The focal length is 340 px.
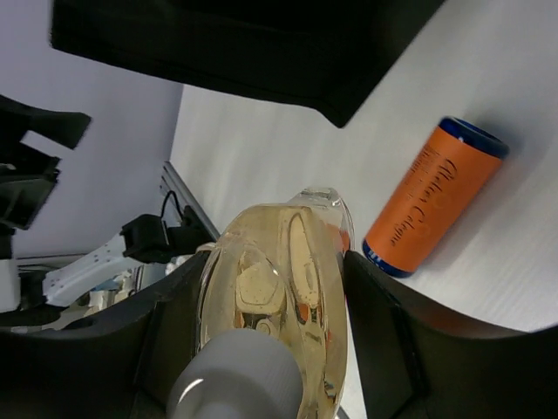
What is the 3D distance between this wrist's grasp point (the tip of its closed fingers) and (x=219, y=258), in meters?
0.04

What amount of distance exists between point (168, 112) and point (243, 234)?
841mm

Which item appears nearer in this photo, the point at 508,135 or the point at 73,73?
the point at 508,135

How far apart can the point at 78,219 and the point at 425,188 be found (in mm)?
900

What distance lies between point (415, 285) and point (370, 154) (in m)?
0.15

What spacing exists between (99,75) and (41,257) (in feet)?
1.65

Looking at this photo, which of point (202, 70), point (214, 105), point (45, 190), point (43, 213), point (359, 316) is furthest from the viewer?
point (43, 213)

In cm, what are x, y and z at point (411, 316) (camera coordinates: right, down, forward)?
(2.9, 2.3, 7.7)

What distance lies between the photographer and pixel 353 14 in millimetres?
294

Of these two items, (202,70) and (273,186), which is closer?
(202,70)

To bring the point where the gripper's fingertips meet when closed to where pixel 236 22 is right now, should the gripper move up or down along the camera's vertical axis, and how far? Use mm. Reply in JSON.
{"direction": "up", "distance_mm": 170}

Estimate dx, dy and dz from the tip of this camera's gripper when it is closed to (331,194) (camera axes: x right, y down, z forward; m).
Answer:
(0.061, -0.042, 0.262)

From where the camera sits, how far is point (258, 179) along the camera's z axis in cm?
55.7

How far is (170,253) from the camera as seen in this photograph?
658 millimetres

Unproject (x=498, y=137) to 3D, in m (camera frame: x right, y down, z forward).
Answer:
(0.174, -0.061, 0.273)

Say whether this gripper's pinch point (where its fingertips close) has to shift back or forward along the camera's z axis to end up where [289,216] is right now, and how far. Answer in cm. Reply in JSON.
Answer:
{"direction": "back", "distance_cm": 2.9}

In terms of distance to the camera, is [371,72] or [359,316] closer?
[359,316]

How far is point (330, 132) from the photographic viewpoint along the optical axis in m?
0.43

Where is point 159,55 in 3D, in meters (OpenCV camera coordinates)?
(-0.099, -0.127, 0.272)

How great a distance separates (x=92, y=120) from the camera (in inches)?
30.87

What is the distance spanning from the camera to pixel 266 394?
0.07 meters

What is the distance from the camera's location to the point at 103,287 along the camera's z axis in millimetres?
918

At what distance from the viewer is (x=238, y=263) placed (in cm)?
11.2

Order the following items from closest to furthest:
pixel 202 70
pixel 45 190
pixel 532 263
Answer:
1. pixel 532 263
2. pixel 202 70
3. pixel 45 190

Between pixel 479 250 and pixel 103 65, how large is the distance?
0.80m

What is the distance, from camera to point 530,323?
25.4cm

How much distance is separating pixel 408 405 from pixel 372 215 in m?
0.31
